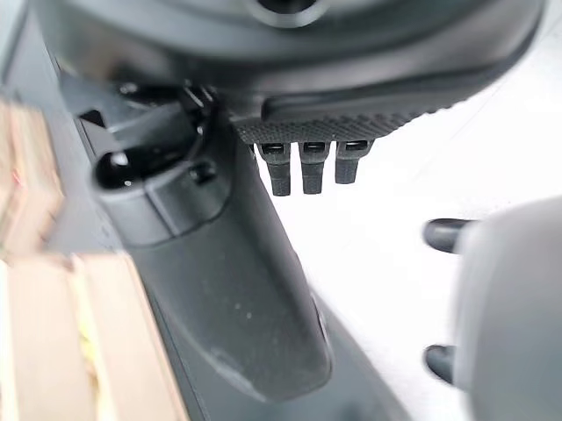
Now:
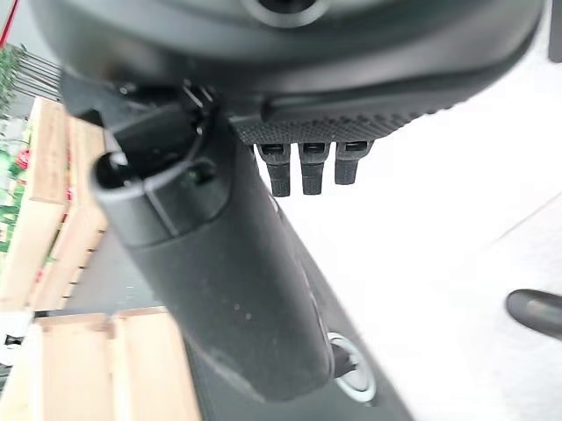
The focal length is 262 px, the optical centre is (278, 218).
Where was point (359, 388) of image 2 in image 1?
hidden
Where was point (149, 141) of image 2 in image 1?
on the gripper
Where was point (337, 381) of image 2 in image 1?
hidden
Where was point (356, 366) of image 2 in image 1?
hidden
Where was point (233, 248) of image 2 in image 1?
on the gripper
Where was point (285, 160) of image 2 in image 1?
on the gripper
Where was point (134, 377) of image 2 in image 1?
[98, 302]
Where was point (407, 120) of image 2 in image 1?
on the gripper
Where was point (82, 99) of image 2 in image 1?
on the gripper
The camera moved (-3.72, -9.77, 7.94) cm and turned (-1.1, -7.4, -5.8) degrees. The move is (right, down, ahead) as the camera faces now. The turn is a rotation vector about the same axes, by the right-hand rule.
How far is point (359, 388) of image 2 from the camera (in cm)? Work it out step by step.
In image 1: hidden, so can't triangulate
Depth by eye ≈ 49.7 cm
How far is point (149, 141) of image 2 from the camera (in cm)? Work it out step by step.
In image 1: it moves with the camera, so can't triangulate
Depth by eye ≈ 5.1 cm
